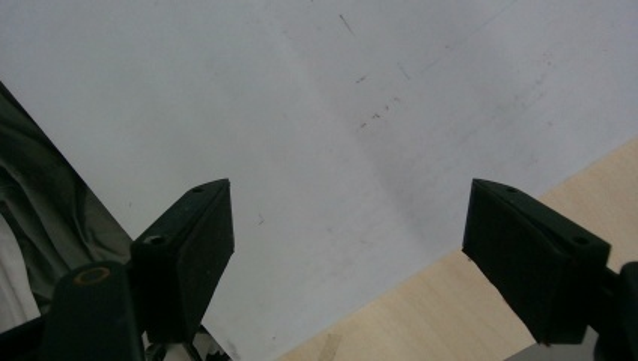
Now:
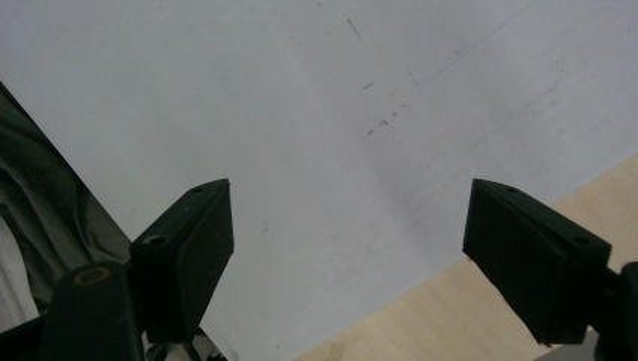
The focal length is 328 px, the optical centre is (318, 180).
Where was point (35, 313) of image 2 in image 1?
[35, 312]
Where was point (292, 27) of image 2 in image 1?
[286, 23]
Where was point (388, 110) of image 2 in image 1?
[381, 103]
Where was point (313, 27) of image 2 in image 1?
[306, 23]
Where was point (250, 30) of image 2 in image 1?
[244, 26]
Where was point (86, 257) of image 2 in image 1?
[85, 254]
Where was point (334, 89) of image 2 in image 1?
[328, 83]
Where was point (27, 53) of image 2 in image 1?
[25, 50]
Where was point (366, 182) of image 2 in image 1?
[359, 175]
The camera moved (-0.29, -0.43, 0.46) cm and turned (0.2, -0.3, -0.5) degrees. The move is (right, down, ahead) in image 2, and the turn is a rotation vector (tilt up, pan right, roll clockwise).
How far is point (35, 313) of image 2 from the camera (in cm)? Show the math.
In image 1: (35, 312)
Lens distortion: small
Without the rotation = (35, 312) rotated by (-0.2, 0.3, 0.5) degrees = (36, 310)
Shift in y = 310 - 313 = -3 px, too small to triangulate
Depth ~ 35.6 cm
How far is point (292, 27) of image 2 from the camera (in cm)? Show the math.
In image 1: (286, 23)
Lens distortion: small
Without the rotation = (286, 23) rotated by (-0.2, 0.3, 0.5) degrees = (289, 24)
Shift in x = 289 - 292 = -3 px, too small to triangulate
Depth ~ 22.6 cm
